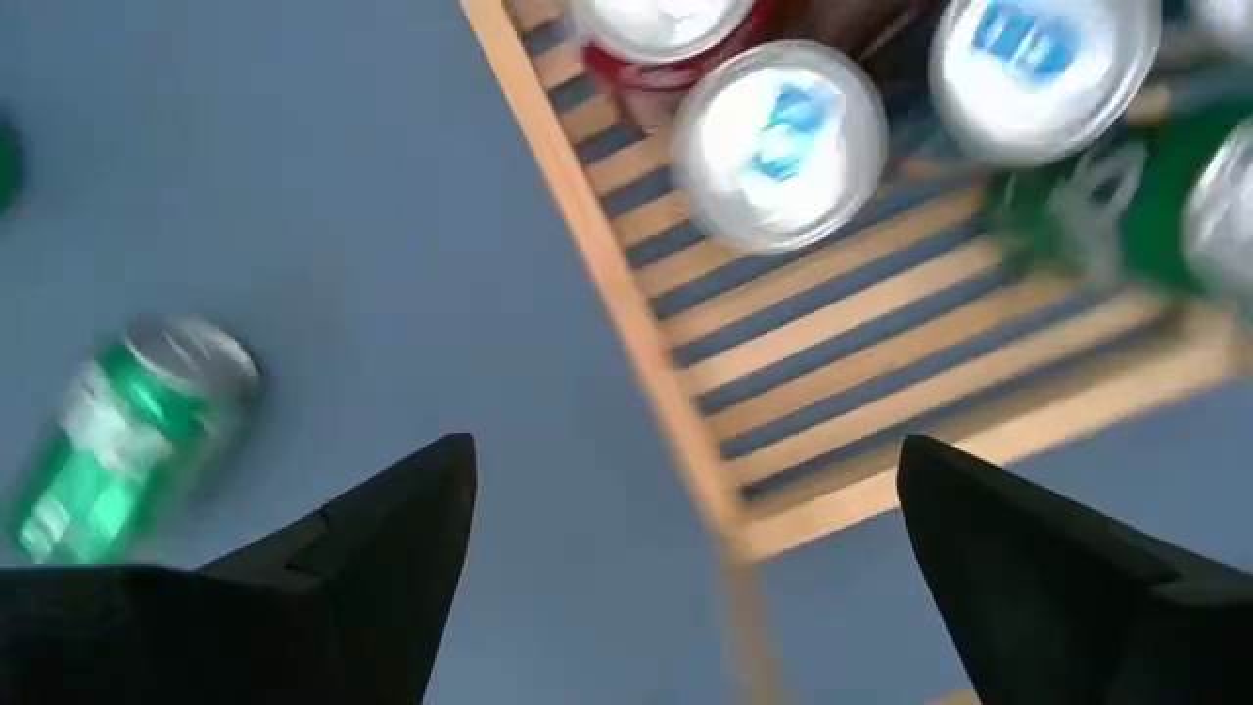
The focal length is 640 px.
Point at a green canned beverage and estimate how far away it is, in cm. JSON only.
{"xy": [163, 392], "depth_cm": 27.4}
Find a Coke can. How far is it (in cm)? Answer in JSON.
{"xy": [654, 42], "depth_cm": 17.1}
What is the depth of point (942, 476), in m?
0.092
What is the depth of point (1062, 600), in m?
0.070
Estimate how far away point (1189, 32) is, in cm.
15.1
